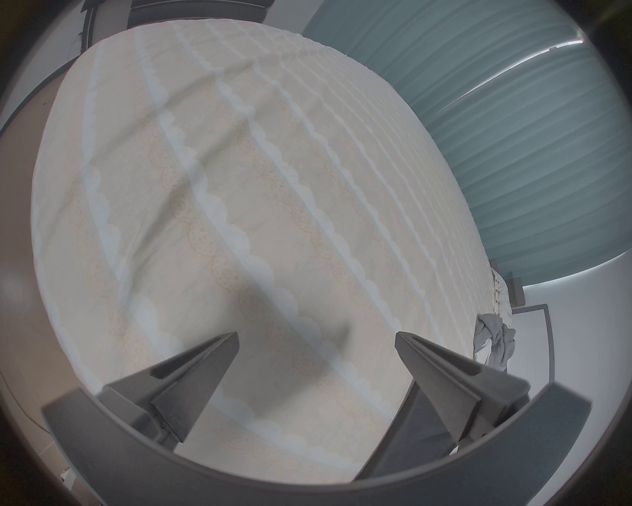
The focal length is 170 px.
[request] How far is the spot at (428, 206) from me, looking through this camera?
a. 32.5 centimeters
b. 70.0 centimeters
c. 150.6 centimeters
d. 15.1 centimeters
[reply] a.
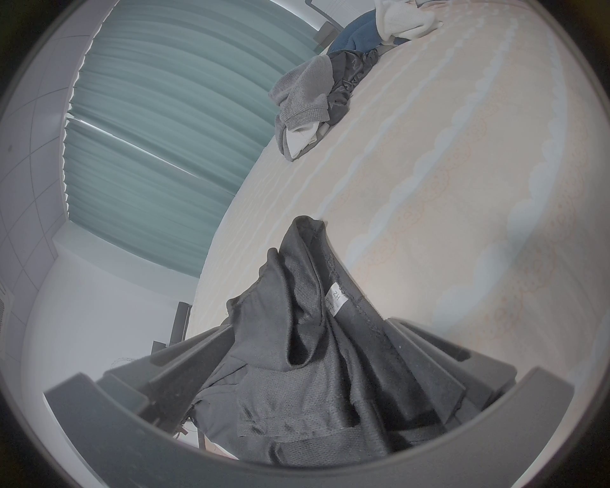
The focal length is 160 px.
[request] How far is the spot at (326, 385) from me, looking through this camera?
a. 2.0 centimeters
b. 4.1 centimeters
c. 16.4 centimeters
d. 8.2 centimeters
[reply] d.
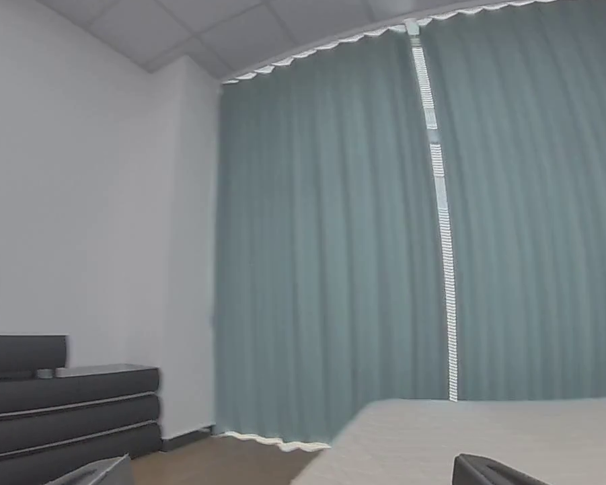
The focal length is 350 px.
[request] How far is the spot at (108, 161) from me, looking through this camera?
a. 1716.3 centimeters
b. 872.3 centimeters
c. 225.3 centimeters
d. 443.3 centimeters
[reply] c.
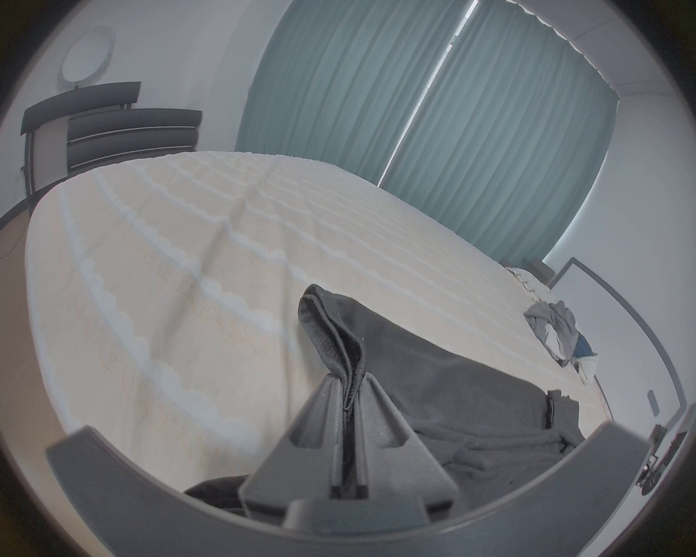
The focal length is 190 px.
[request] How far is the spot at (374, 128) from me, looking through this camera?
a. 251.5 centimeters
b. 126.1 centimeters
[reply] b.
